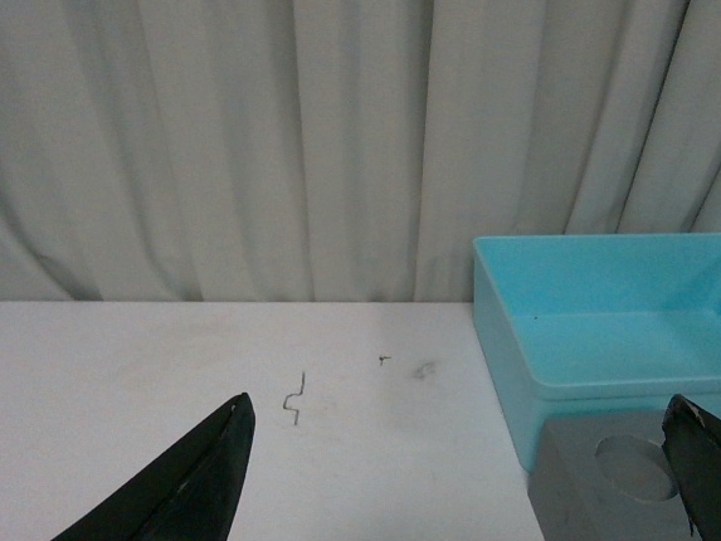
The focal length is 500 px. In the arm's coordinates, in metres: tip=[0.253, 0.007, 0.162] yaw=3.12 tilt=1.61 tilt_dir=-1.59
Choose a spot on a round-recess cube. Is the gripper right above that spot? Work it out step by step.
Round-recess cube: at (604, 527)
Where the gripper would land: below the image
Gap right in the image ~ 0.108 m
Gap up in the image ~ 0.102 m
Image right, in the arm's axes = (cos(yaw), sin(yaw)) = (cos(3.12), sin(3.12)) = (-1.000, 0.022)
Image up, in the arm's axes = (-sin(yaw), cos(yaw)) = (-0.022, -1.000)
Move = gap right * image right + gap up * image up = 0.108 * (-1.000, 0.022) + 0.102 * (-0.022, -1.000) = (-0.110, -0.100) m
Target = tip + move = (0.253, 0.007) + (-0.110, -0.100) = (0.143, -0.093) m
Distance to move = sqrt((-0.110)**2 + (-0.100)**2) = 0.149 m
Lined up (within 0.02 m)? 0.149 >= 0.02, so no
